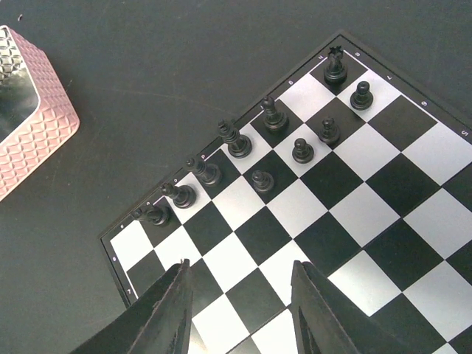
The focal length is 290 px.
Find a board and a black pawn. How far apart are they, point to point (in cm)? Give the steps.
Board: pixel (376, 210), depth ≈ 18.8 cm
Black pawn: pixel (363, 97), depth ≈ 20.4 cm
Offset across the image ≈ 7.8 cm
Depth offset = 20.4 - 18.8 = 1.6 cm
Straight-line distance = √(offset across the image² + depth offset²) = √(7.8² + 1.6²) = 8.0 cm
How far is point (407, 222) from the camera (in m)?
0.181
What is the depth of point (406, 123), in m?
0.198
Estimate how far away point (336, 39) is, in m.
0.235
